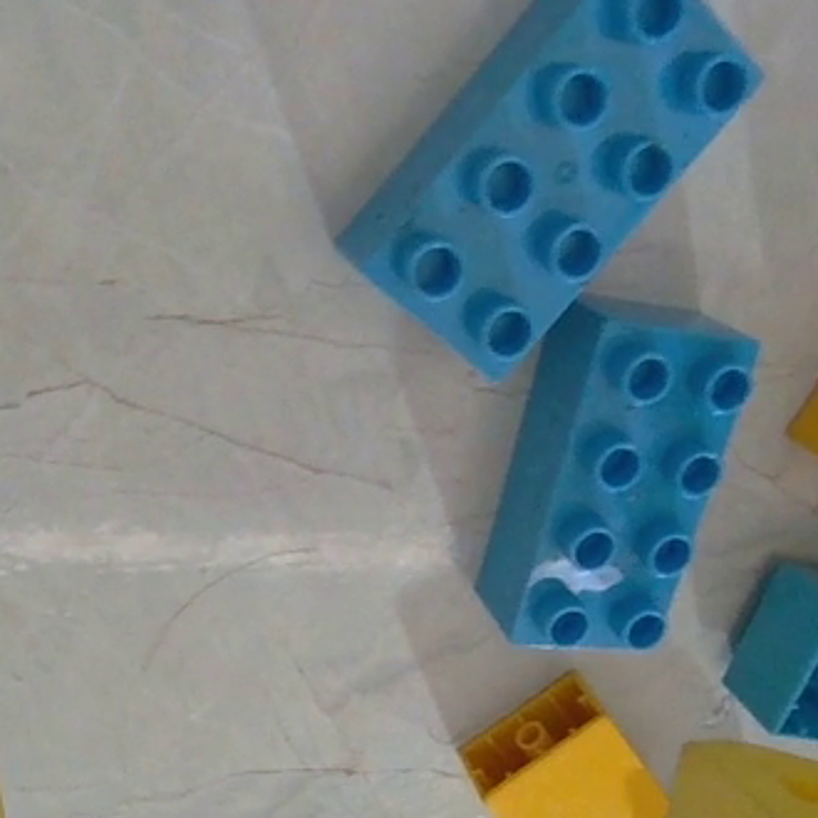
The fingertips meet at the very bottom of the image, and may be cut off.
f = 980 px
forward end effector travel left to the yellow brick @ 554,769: 8.0 cm
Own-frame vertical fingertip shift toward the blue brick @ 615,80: Up
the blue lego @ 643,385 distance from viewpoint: 16.5 cm
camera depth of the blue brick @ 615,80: 14.4 cm
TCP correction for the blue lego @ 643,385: 5.3 cm right and 0.6 cm up
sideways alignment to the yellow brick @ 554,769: 4.6 cm right
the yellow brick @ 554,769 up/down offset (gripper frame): 7.9 cm down
